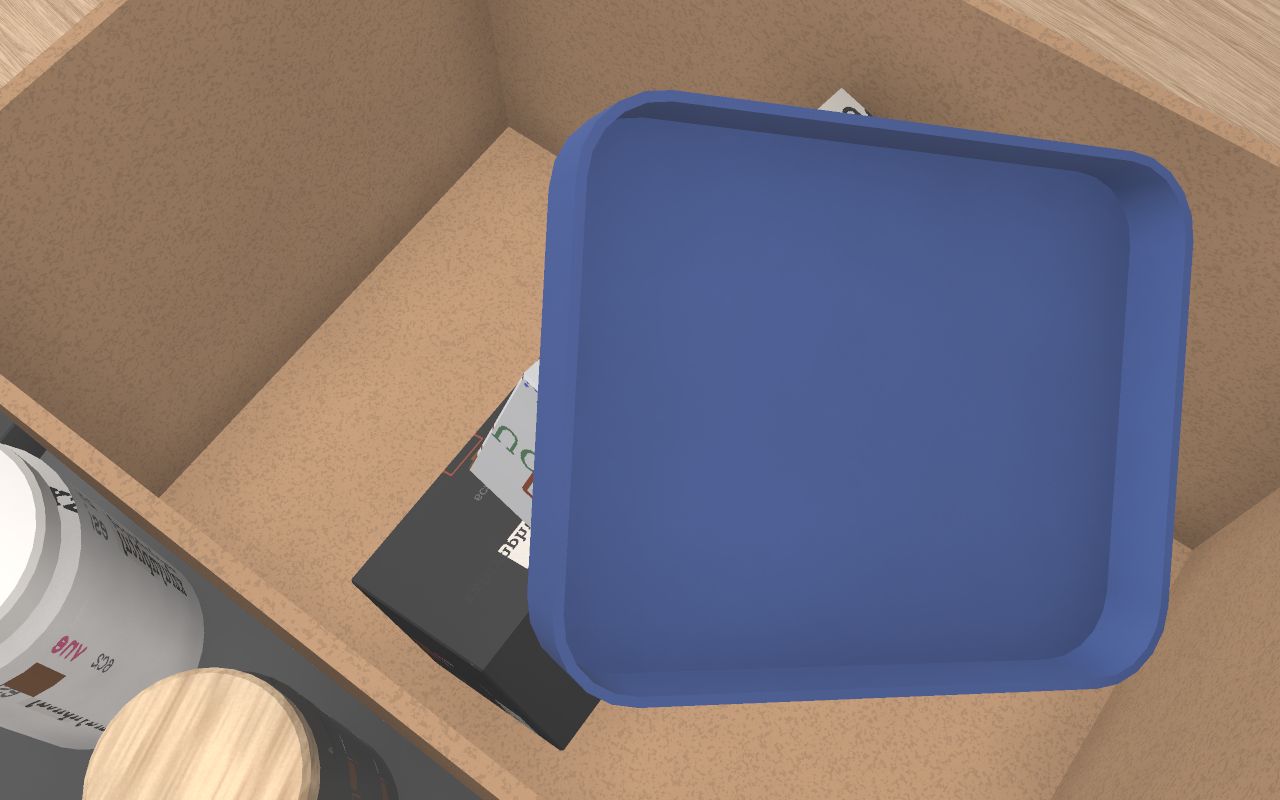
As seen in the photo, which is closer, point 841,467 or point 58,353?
point 841,467

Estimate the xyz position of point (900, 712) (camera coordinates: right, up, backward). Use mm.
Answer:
(104, -125, -487)

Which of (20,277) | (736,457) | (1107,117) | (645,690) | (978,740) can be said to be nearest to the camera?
(645,690)

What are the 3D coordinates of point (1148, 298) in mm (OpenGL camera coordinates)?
(140, 28, -336)

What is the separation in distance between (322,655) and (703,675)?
92mm

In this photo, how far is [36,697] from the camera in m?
0.403

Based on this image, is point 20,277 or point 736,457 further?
point 20,277

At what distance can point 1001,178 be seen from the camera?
0.329 metres

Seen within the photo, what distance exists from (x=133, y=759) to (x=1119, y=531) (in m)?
0.289

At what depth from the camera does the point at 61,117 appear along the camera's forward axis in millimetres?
362

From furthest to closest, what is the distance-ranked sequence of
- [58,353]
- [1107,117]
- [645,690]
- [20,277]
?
[58,353] > [20,277] > [1107,117] > [645,690]

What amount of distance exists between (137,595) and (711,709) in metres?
0.221

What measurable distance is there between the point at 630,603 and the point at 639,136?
4.49 inches

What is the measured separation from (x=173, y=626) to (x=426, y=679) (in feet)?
0.326

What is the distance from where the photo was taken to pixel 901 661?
1.070 feet

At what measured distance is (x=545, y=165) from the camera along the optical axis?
1.949 ft

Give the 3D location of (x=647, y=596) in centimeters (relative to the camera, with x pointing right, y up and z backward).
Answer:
(0.2, -4.9, -30.2)

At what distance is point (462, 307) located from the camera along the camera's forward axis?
562 mm

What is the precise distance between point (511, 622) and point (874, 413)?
15.5 centimetres

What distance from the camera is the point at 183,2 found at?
1.238 feet

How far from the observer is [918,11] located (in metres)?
0.372

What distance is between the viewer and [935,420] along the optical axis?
326mm

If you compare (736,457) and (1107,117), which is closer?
(736,457)
